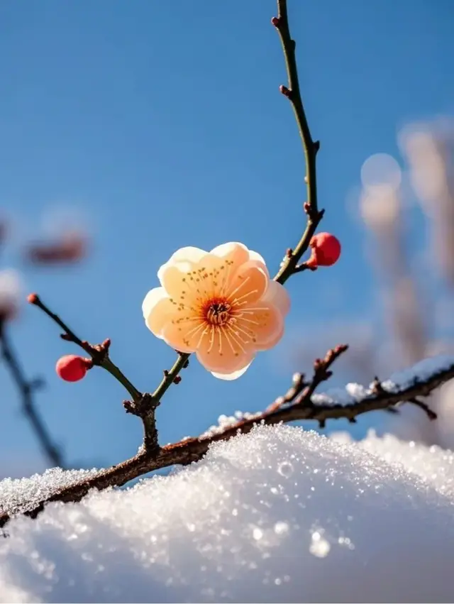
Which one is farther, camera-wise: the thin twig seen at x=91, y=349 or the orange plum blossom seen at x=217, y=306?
the orange plum blossom
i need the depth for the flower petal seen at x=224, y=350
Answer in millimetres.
183 mm
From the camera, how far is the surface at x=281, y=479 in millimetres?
139 mm
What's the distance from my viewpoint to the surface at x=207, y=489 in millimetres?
137 mm
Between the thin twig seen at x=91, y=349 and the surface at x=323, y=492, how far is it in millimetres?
45 mm
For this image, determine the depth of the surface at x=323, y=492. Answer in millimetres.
137 mm
